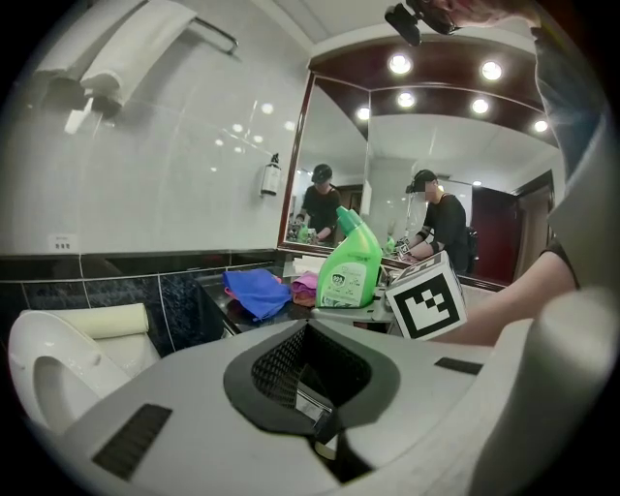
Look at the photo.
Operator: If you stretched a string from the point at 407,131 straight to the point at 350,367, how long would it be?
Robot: ~181.3 centimetres
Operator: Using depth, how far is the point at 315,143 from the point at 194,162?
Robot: ~58.3 centimetres
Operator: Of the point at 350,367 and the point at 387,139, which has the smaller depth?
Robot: the point at 350,367
